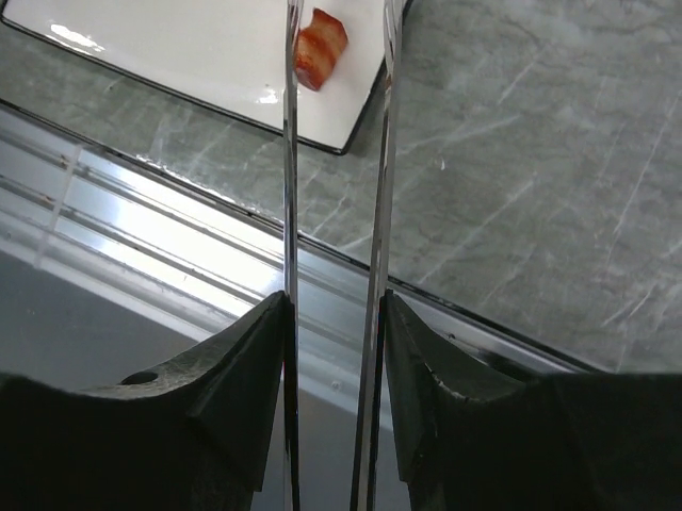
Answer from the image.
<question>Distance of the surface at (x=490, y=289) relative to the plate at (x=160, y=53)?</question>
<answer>about 24.6 centimeters</answer>
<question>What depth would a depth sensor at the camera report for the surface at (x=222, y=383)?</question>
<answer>about 7.8 centimeters</answer>
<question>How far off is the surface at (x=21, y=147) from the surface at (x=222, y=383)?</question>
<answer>about 28.9 centimeters</answer>
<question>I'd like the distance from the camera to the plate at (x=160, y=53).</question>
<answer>about 24.6 centimeters</answer>
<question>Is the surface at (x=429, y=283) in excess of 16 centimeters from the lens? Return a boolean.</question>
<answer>true</answer>
